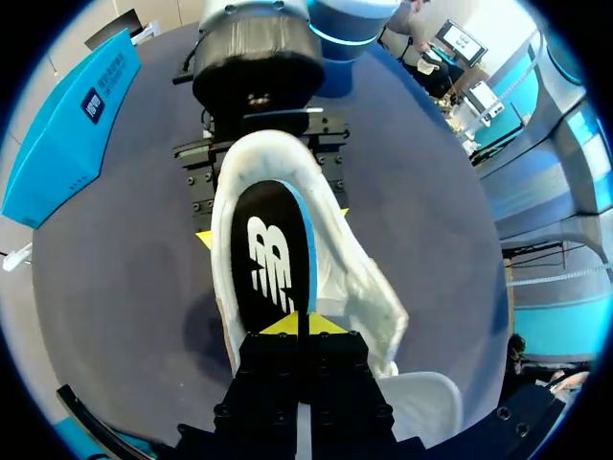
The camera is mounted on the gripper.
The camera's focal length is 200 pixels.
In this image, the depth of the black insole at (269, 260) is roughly 106 millimetres.
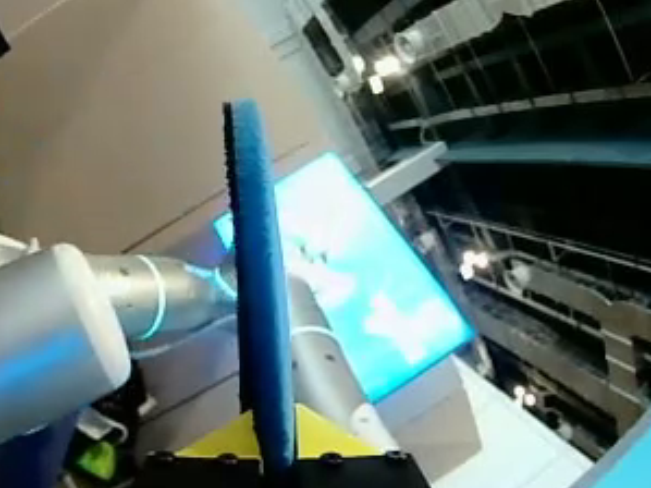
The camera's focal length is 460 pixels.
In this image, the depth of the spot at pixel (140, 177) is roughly 2158 millimetres.
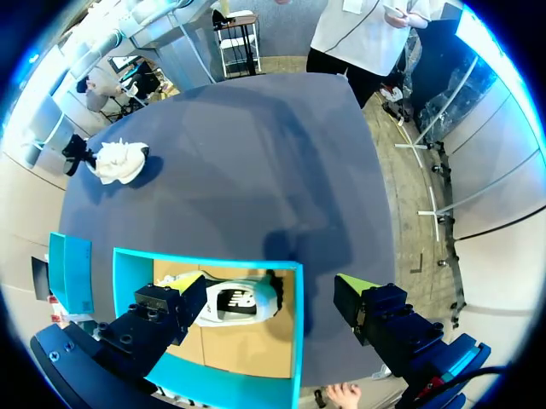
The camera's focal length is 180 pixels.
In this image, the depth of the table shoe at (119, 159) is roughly 350 millimetres.
